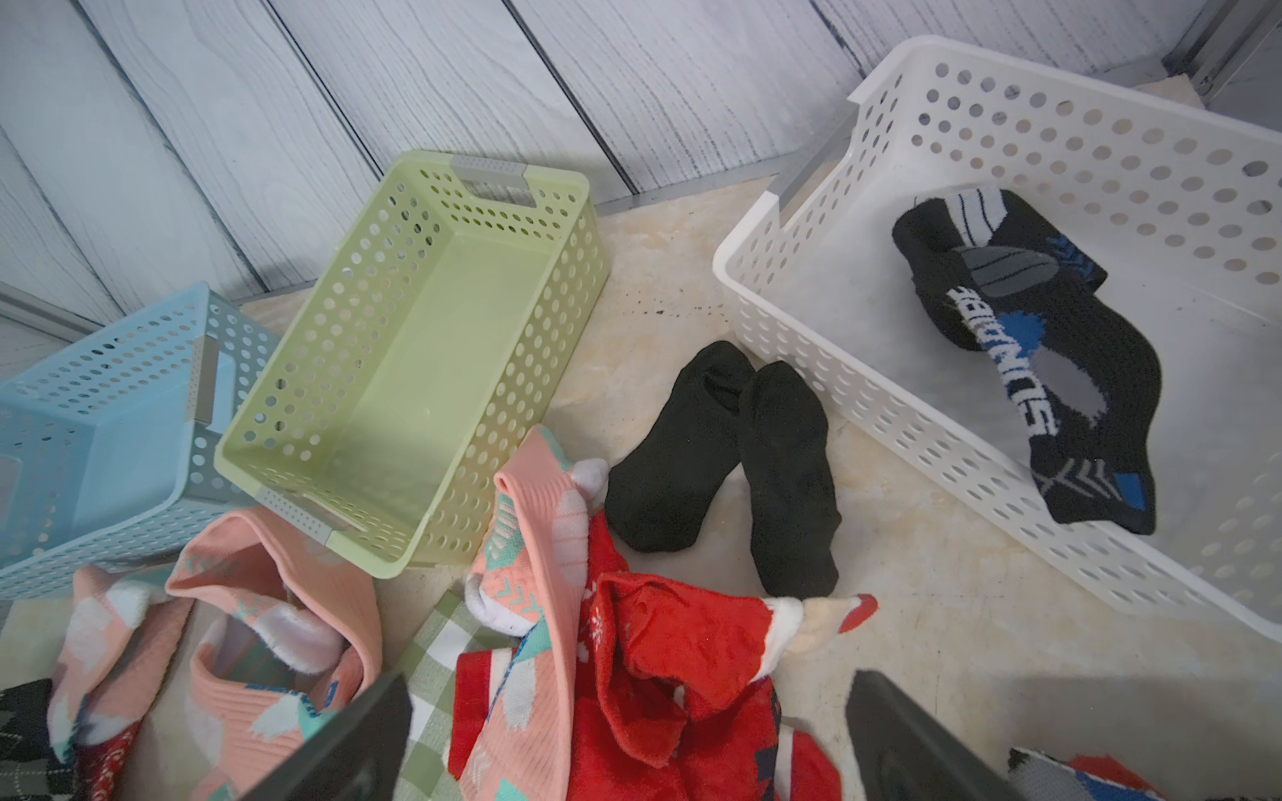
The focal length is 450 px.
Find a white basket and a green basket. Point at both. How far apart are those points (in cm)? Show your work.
White basket: pixel (1150, 176), depth ~ 25.7 cm
Green basket: pixel (402, 390), depth ~ 41.1 cm
Difference across the image ~ 51.6 cm
Depth difference = 41.1 - 25.7 = 15.4 cm
Total distance = sqrt(difference across the image**2 + depth difference**2) = sqrt(51.6**2 + 15.4**2) = 53.8 cm
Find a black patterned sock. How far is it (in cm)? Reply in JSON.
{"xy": [977, 218], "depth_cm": 30.1}
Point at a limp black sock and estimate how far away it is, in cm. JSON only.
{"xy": [1079, 368], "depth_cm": 20.3}
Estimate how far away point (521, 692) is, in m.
0.27
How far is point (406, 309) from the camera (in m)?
0.43
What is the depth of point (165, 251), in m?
0.49
